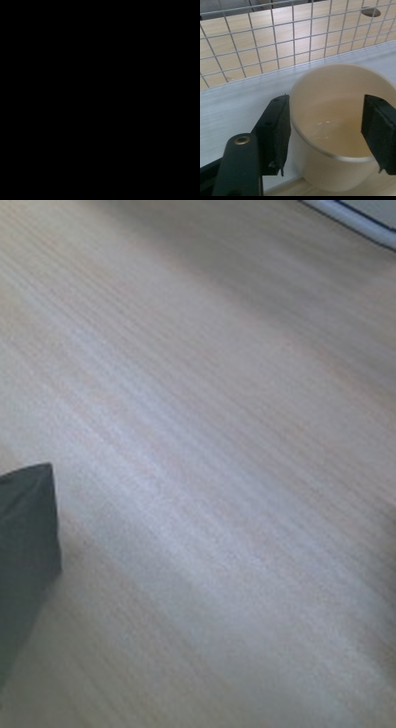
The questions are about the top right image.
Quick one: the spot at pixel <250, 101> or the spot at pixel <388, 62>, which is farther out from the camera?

spot at pixel <388, 62>

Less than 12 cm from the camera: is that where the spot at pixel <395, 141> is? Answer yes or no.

yes

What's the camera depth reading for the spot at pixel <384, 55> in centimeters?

29.4

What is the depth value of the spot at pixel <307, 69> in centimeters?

27.3

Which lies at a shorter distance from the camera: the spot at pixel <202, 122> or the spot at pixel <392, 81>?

spot at pixel <202, 122>

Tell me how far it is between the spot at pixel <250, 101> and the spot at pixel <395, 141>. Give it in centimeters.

19.6

